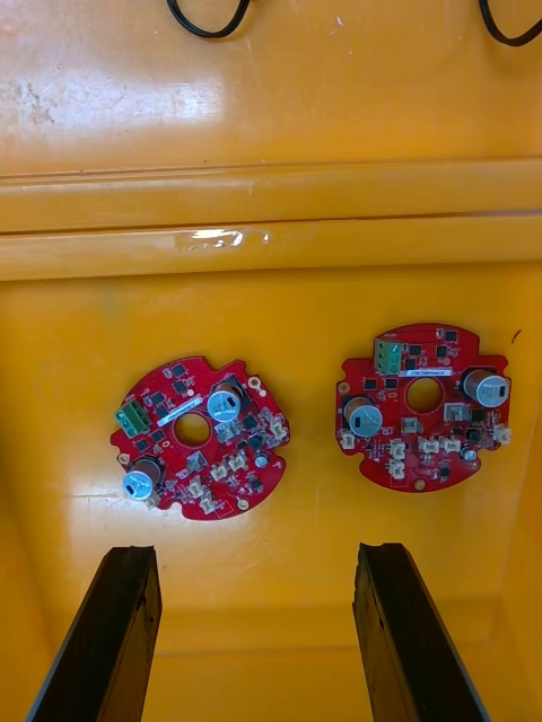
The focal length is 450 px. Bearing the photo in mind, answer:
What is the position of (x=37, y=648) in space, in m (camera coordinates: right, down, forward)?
(-0.145, 0.194, 0.286)

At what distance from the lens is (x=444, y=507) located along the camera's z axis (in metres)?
0.260

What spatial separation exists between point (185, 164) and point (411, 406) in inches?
6.43

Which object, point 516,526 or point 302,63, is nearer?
point 302,63

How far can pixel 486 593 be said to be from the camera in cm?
28.5

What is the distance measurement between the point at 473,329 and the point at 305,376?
8.8 cm

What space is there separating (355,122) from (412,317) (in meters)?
0.095

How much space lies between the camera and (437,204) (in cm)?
14.2

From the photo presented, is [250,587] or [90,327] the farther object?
[250,587]

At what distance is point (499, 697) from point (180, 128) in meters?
0.370

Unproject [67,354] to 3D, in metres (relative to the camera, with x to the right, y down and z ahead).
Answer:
(-0.099, 0.002, 0.228)

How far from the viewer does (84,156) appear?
0.646ft

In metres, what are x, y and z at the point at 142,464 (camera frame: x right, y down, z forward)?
(-0.061, 0.060, 0.232)

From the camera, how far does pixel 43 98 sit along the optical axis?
0.621 ft

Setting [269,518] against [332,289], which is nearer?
[332,289]

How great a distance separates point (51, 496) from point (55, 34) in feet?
0.763

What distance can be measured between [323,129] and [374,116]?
2.3cm

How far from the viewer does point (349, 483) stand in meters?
0.253

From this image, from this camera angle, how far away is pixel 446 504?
0.851ft

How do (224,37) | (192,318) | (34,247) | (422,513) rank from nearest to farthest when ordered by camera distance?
(34,247)
(224,37)
(192,318)
(422,513)

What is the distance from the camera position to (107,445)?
24.5cm

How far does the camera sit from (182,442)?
0.238m

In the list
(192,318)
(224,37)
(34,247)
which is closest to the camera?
(34,247)
